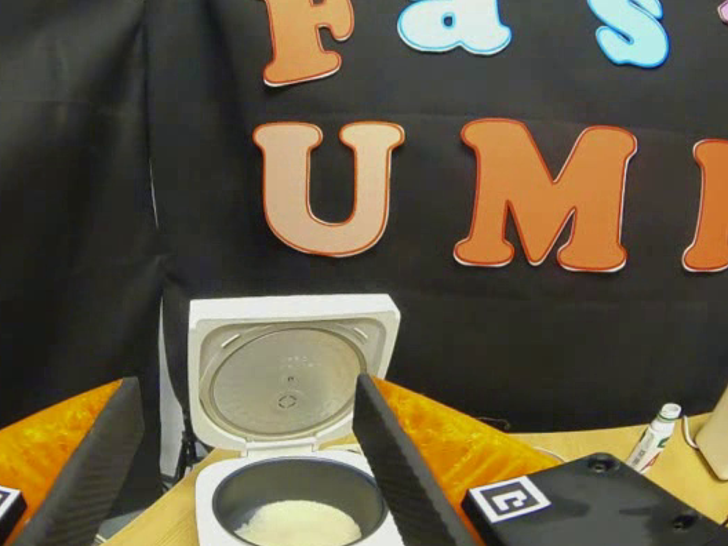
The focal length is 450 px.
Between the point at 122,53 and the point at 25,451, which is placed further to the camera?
the point at 122,53

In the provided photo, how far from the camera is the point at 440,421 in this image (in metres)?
0.127

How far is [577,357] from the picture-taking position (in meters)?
0.877

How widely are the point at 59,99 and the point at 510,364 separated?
1.107 meters

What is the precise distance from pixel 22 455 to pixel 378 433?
10.2 cm

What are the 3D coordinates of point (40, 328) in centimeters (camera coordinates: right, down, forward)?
(-58.7, 14.6, 65.9)

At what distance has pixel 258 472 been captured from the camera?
19.79 inches

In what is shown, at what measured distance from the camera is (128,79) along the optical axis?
0.817 metres

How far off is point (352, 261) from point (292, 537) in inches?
24.01

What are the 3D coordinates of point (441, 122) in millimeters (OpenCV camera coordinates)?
(164, -322, 807)

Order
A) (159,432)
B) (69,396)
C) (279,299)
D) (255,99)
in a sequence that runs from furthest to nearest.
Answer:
(159,432), (255,99), (69,396), (279,299)

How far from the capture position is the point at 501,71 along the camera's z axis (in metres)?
0.766

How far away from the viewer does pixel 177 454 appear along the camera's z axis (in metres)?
1.189

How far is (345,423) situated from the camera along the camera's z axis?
547 mm

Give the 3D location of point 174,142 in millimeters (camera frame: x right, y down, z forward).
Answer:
(-437, -343, 915)

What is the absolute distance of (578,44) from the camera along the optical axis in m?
0.724

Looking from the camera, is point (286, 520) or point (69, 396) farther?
point (69, 396)

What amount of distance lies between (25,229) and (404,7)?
2.967ft

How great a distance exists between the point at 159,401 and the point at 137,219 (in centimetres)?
60.4

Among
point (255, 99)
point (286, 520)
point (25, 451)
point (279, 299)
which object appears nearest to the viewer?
point (25, 451)

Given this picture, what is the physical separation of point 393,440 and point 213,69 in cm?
101.6

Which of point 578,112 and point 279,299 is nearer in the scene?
point 279,299

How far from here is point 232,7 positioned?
810 millimetres
